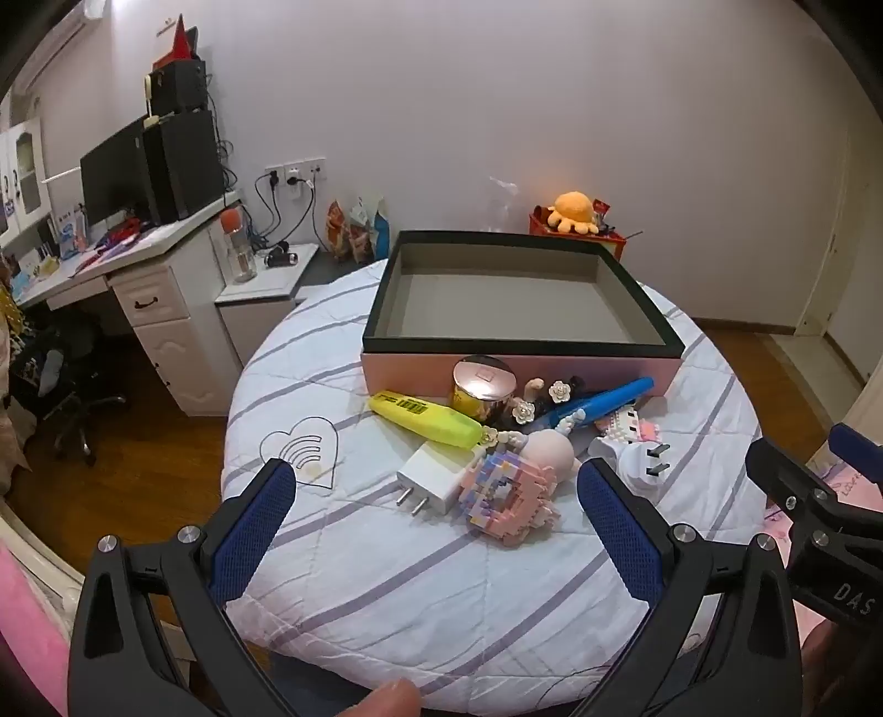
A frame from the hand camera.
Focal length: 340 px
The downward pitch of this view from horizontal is 41°.
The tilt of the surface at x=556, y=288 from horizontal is 2°.
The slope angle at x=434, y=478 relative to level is 2°.
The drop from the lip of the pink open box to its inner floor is 52 mm.
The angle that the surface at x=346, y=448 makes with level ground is 0°.
